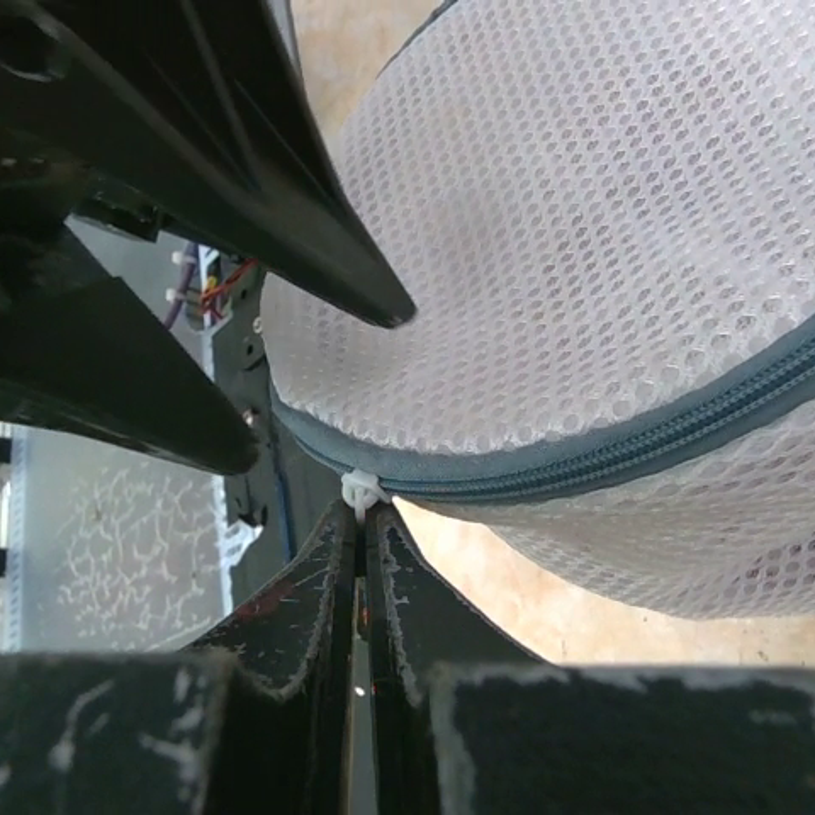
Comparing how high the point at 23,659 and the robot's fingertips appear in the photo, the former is lower.
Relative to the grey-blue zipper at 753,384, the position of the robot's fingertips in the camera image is lower.
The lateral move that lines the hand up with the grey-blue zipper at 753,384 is 5.5 cm to the right.
